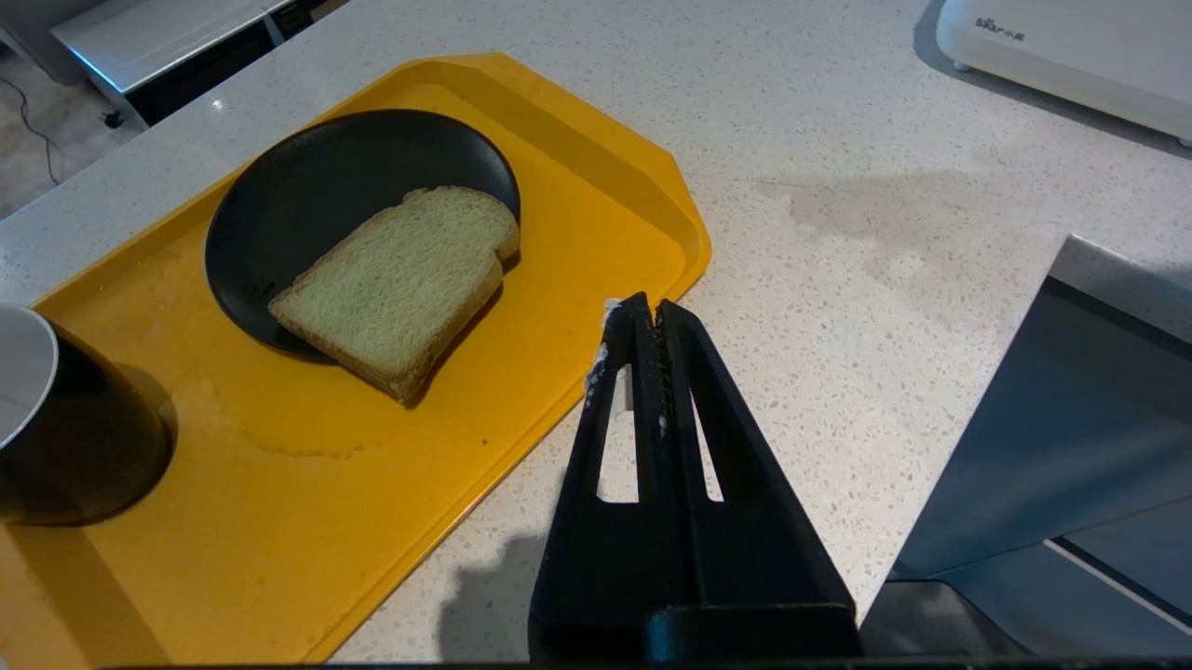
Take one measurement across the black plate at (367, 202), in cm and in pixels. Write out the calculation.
Real span ~ 20.0 cm
Opposite edges: (221, 307), (472, 129)
Span in pixels = sqrt((472 - 221)**2 + (307 - 129)**2) = 308 px
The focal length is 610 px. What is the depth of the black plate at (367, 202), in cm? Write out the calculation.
Distance = focal length * real span / span in pixels = 610 * 20.0 / 308 = 39.6 cm
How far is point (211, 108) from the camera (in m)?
0.477
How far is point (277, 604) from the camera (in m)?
0.298
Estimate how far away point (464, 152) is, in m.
0.422
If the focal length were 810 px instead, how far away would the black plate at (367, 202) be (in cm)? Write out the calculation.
Distance = focal length * real span / span in pixels = 810 * 20.0 / 308 = 52.6 cm
